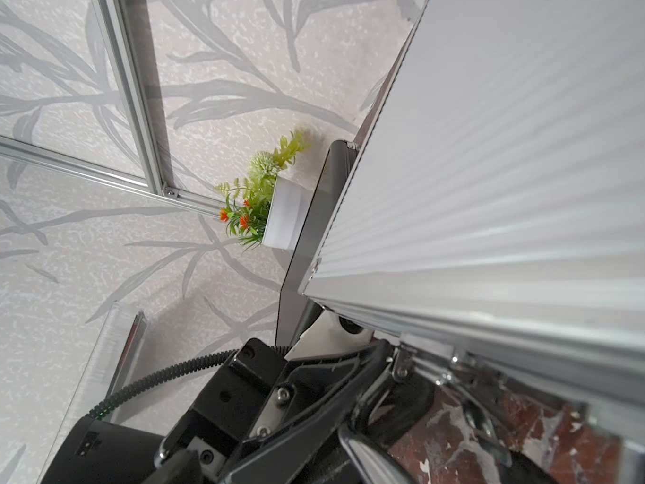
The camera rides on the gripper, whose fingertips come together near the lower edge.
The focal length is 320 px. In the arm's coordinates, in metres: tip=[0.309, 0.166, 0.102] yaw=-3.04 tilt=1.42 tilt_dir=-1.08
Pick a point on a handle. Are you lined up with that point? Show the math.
Handle: pixel (376, 471)
Spot straight below the gripper: (371, 467)
Offset right in the image ~ 0.002 m
Offset up in the image ~ -0.001 m
Image right, in the arm's axes = (cos(yaw), sin(yaw)) = (cos(-3.04), sin(-3.04)) = (-0.995, -0.101)
Image up, in the arm's axes = (-sin(yaw), cos(yaw)) = (0.101, -0.995)
Move = offset right * image right + offset up * image up = 0.002 * (-0.995, -0.101) + (-0.001) * (0.101, -0.995) = (-0.002, 0.001) m
Goal = tip + move = (0.309, 0.166) + (-0.002, 0.001) = (0.307, 0.167) m
Distance to move = sqrt((-0.002)**2 + 0.001**2) = 0.002 m
Lined up (within 0.02 m)? 0.002 < 0.02, so yes
